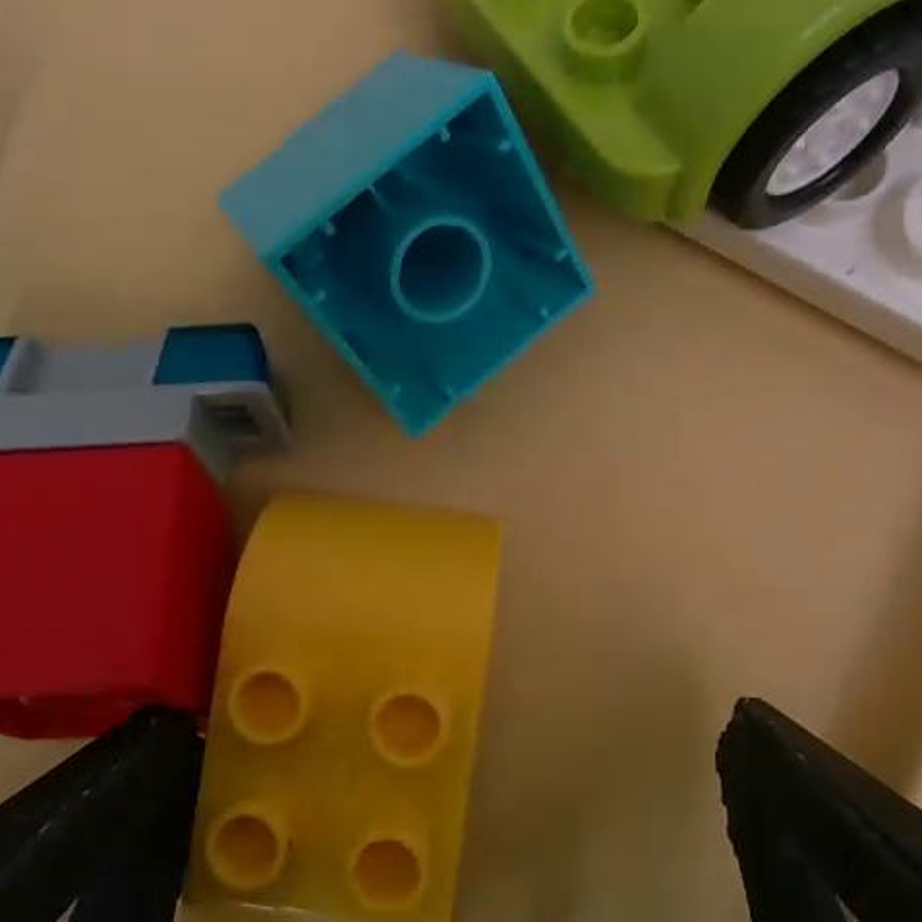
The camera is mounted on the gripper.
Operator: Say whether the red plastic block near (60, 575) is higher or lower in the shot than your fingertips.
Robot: higher
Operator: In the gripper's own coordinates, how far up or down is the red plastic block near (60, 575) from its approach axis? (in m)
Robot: up 0.024 meters
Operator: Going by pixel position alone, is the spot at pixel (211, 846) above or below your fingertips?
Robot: below
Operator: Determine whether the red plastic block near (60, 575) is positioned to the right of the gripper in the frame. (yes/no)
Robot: no
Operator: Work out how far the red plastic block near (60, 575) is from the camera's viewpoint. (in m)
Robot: ~0.085 meters
